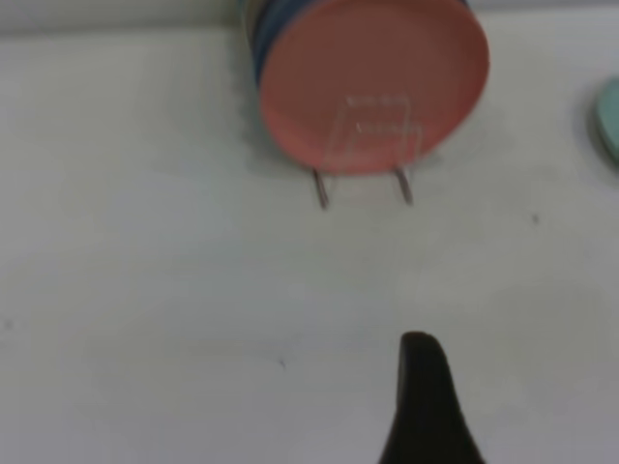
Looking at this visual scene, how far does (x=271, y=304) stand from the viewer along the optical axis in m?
0.49

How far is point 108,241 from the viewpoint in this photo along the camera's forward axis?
0.51 m

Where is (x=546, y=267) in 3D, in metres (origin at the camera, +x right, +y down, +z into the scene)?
(0.211, 0.026, 0.545)

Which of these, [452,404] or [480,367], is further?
[480,367]

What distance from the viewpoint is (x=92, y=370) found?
0.44 meters

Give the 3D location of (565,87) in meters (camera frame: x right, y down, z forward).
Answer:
(0.288, -0.176, 0.692)

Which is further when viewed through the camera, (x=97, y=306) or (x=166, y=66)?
(x=166, y=66)

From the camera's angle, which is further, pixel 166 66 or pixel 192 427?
pixel 166 66

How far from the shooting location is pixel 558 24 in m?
0.76

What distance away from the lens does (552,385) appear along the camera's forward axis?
47.8cm

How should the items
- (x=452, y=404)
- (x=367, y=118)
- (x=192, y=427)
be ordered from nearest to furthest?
(x=452, y=404), (x=192, y=427), (x=367, y=118)

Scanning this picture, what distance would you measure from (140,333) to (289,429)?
5.40 inches

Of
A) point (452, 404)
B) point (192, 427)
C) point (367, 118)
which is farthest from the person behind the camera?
point (367, 118)

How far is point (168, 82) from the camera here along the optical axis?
0.62 m

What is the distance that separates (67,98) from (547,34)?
1.862 ft

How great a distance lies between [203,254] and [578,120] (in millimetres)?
441

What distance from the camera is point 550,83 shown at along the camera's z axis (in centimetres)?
69.2

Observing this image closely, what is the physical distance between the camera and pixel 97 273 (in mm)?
488

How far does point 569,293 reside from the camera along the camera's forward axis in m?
0.53

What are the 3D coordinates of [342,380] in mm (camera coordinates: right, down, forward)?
(21, 110, 459)

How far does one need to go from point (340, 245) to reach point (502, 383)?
177mm

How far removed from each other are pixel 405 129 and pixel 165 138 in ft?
0.76

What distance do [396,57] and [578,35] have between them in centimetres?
37.6
